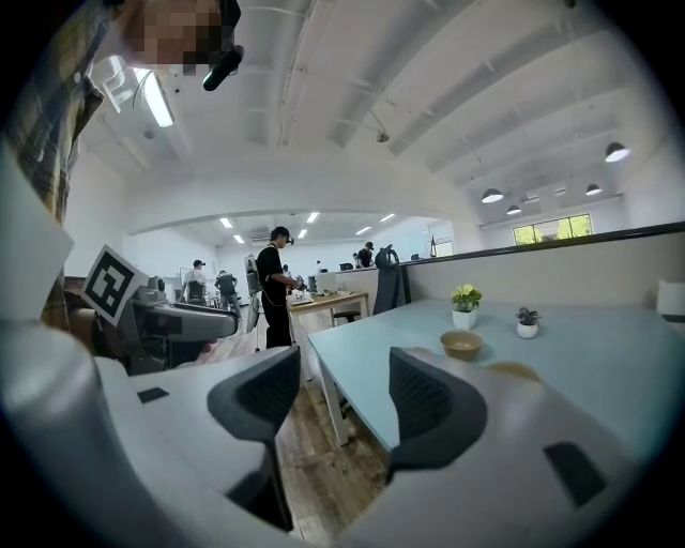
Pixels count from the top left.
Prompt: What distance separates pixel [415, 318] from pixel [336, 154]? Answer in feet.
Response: 10.8 feet

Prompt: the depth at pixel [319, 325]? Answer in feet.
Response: 10.6 feet

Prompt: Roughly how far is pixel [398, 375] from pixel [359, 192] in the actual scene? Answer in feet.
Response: 10.8 feet

